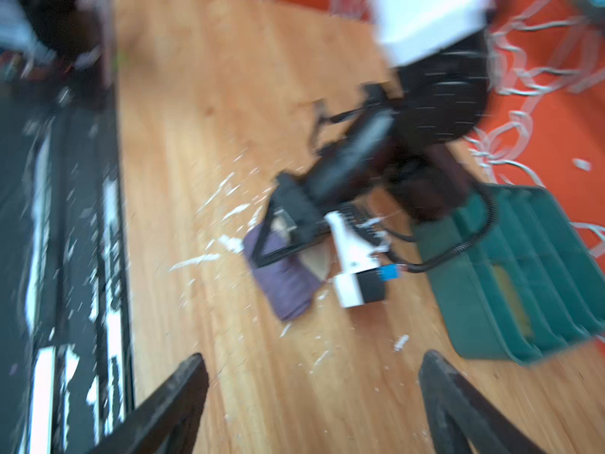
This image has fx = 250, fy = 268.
How far is the spot at x=241, y=183 from me, looking through this camera? -> 35.4 cm.
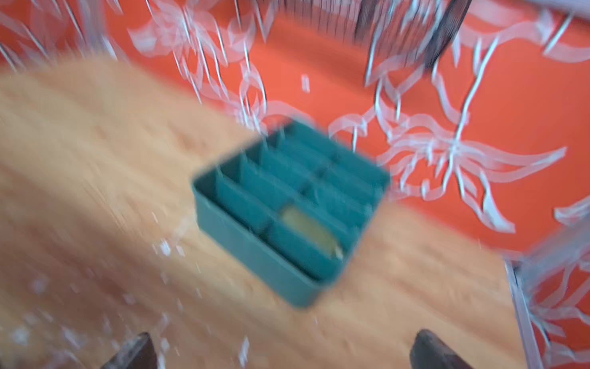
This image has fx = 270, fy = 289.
How far is the spot at x=347, y=221 from me, looking through this camera? -> 46.1 cm.
